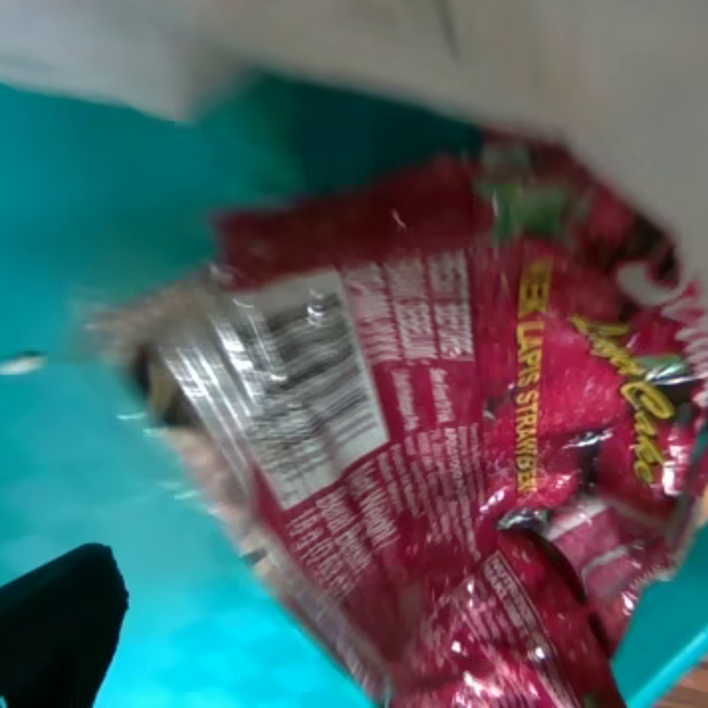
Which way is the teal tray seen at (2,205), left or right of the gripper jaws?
Left
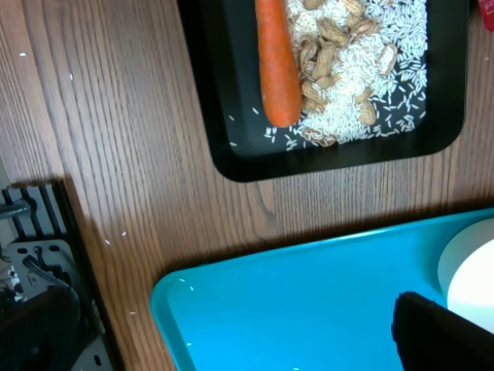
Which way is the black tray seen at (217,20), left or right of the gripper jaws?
Left
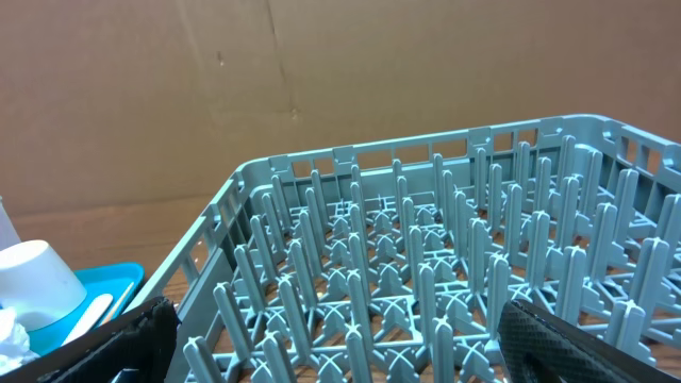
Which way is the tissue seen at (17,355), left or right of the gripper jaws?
Left
